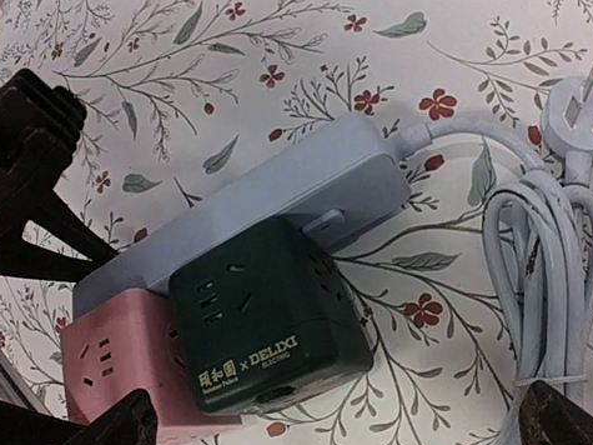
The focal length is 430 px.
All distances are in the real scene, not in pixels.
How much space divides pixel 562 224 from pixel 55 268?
0.228 meters

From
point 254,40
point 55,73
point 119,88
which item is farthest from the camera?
point 55,73

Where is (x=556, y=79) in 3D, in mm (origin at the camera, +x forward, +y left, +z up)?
(168, -123, 67)

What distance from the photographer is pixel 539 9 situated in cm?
17.5

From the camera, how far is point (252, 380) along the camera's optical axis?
0.424 ft

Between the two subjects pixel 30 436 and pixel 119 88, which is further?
pixel 119 88

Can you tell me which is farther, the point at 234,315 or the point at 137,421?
the point at 234,315

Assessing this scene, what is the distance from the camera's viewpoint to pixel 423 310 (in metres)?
0.176

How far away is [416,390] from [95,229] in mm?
213

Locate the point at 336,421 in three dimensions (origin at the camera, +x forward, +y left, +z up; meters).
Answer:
(0.182, -0.017, -0.092)

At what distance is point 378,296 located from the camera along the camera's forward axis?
0.185m

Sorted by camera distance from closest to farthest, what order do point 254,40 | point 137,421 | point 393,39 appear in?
point 137,421 < point 393,39 < point 254,40

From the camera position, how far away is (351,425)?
7.04 inches

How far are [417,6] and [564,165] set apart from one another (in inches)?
4.46

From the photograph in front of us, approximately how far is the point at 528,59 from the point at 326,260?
0.449 ft

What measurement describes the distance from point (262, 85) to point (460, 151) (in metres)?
0.113

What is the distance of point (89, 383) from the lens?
0.159 m

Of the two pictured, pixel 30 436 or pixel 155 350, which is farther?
pixel 155 350

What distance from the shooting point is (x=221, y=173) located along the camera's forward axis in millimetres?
227

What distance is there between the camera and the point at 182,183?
0.776 ft

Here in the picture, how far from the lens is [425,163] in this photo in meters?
0.187

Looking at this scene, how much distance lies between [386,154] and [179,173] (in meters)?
0.134

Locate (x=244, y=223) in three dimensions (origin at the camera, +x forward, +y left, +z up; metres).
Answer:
(0.162, 0.020, 0.000)
